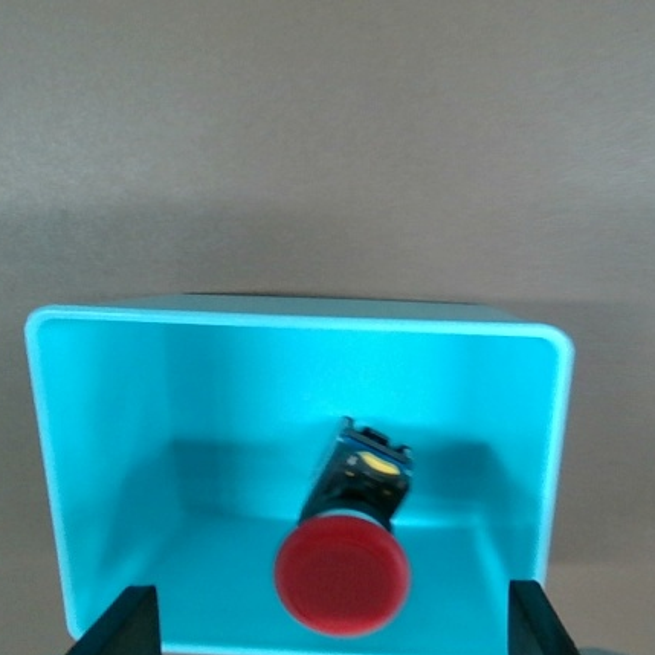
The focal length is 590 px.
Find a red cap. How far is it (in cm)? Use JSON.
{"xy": [341, 565], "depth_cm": 16.3}
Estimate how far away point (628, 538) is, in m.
0.24
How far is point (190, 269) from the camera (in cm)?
22.2
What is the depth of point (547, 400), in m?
0.16
